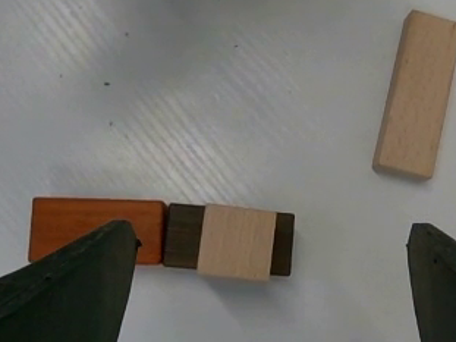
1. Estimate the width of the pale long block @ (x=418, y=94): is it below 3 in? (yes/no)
Yes
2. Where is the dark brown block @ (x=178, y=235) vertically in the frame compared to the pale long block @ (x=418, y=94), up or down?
down
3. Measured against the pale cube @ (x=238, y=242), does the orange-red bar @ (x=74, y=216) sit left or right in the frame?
left
